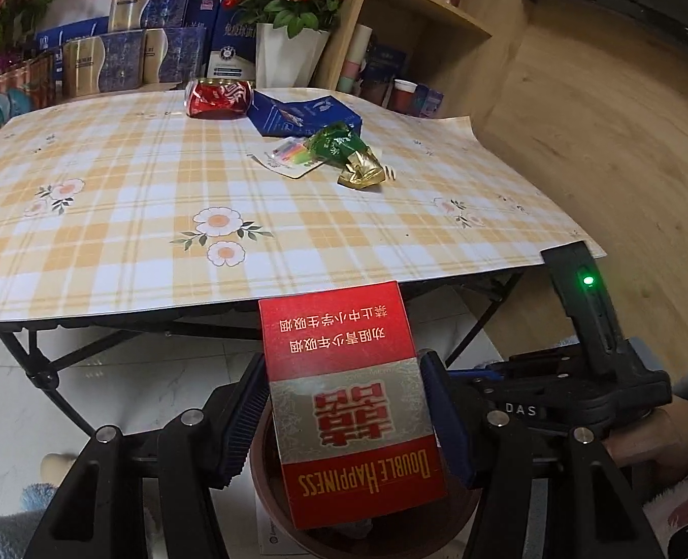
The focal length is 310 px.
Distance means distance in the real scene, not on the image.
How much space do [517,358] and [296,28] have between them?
646 mm

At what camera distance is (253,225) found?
23.7 cm

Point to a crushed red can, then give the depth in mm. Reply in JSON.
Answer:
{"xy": [219, 98], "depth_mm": 377}

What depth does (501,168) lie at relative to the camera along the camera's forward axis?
2.148ft

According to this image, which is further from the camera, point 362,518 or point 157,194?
point 157,194

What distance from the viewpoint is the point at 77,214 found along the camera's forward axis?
0.611 ft

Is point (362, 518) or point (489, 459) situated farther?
point (362, 518)

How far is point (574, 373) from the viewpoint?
0.151 metres

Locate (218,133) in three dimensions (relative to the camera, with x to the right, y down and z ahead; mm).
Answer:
(-164, -191, 354)

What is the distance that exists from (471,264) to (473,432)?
23.9cm

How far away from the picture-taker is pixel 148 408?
0.519 m

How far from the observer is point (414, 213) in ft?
1.070

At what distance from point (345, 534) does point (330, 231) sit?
1.330 feet

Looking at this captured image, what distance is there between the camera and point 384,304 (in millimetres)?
123

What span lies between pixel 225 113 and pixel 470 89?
28.70 inches

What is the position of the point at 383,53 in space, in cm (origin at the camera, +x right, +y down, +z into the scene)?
(13.1, -75.5, 84.3)

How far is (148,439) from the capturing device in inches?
2.67

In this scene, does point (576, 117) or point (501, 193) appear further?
point (576, 117)

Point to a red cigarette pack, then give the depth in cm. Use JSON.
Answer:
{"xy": [351, 405], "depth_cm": 10.3}

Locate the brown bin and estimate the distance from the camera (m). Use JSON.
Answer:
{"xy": [447, 517], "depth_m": 0.260}
